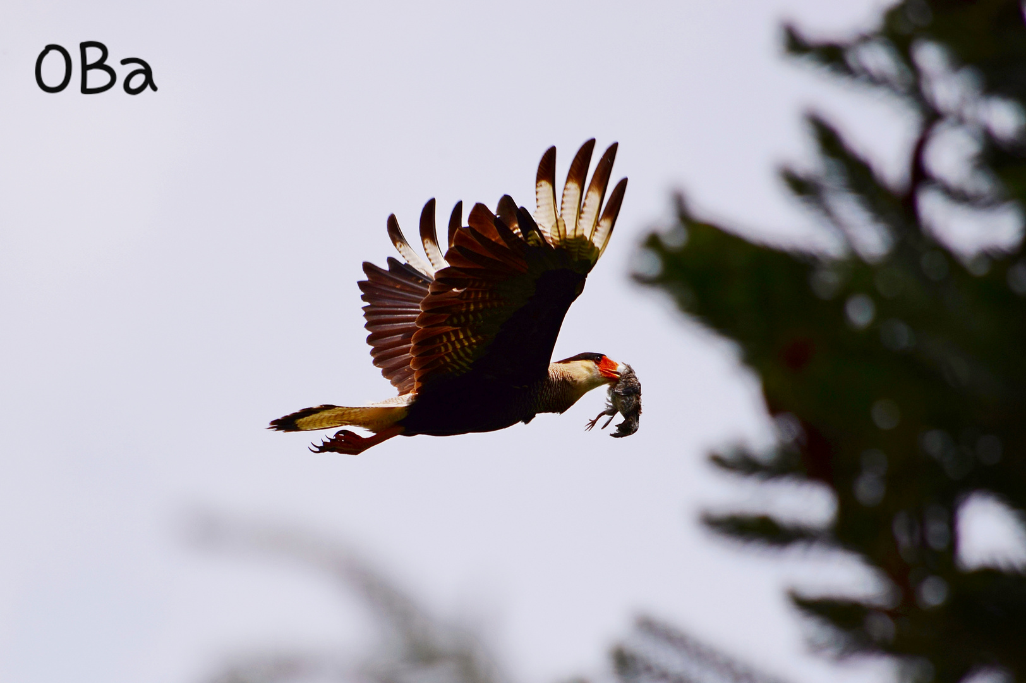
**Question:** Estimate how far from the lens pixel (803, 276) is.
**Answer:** ~113cm.

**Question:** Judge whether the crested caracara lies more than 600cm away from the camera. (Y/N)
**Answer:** N.

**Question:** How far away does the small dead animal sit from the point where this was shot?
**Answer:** ~257cm.

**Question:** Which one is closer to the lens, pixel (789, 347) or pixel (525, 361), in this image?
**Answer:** Pixel (789, 347).

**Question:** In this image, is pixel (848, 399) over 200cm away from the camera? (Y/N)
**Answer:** N.

